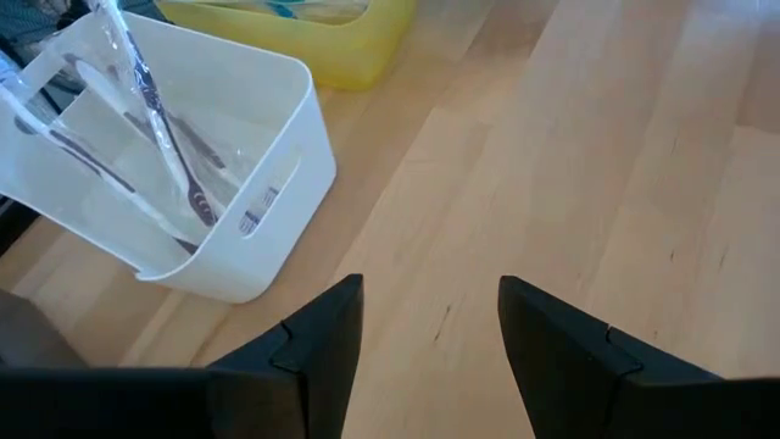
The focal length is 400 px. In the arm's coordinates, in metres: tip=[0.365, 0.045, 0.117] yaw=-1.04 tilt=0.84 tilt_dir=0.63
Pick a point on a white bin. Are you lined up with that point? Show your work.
White bin: pixel (239, 87)
Where the gripper would land if it went straight down: (437, 362)
Gap right in the image ≈ -0.123 m
Gap up in the image ≈ 0.170 m
Image right, in the arm's axes = (cos(yaw), sin(yaw)) = (cos(-1.04), sin(-1.04)) = (0.506, -0.862)
Image up, in the arm's axes = (-sin(yaw), cos(yaw)) = (0.862, 0.506)
Move = gap right * image right + gap up * image up = -0.123 * (0.506, -0.862) + 0.170 * (0.862, 0.506) = (0.084, 0.192) m
New position = tip + move = (0.365, 0.045) + (0.084, 0.192) = (0.449, 0.237) m
Distance to move = sqrt(0.084^2 + 0.192^2) = 0.210 m
Lined up (within 0.02 m)? 0.210 >= 0.02, so no
